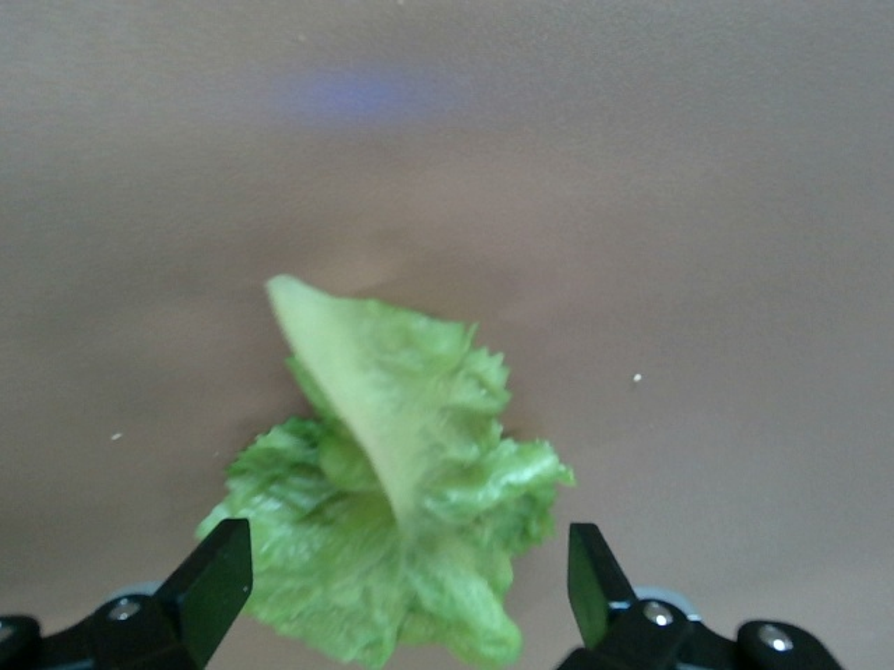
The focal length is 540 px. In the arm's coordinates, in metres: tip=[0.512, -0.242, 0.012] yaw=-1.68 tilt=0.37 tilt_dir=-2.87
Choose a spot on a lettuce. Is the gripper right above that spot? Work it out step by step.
Lettuce: at (393, 503)
Going straight down, the gripper lands at: (414, 533)
Gap right in the picture ≈ -0.006 m
Gap up in the picture ≈ 0.025 m
Picture right, in the arm's axes = (cos(yaw), sin(yaw)) = (cos(-1.68), sin(-1.68)) = (-0.109, -0.994)
Picture up, in the arm's axes = (-sin(yaw), cos(yaw)) = (0.994, -0.109)
Move = gap right * picture right + gap up * picture up = -0.006 * (-0.109, -0.994) + 0.025 * (0.994, -0.109) = (0.026, 0.003) m
Target = tip + move = (0.512, -0.242) + (0.026, 0.003) = (0.538, -0.239) m
Distance to move = sqrt(0.026^2 + 0.003^2) = 0.026 m
Lined up (within 0.02 m)? 0.026 >= 0.02, so no
